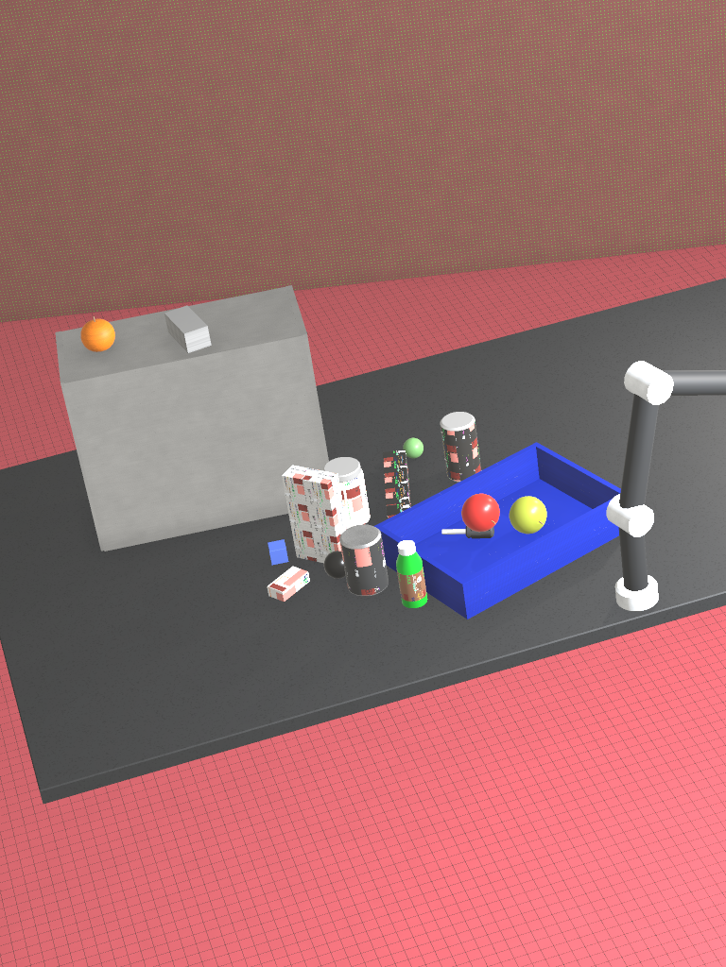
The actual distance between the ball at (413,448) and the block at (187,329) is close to 1.8 ft.
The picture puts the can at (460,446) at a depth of 13.5 ft.
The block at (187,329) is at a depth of 13.0 ft.
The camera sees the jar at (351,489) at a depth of 13.2 ft.
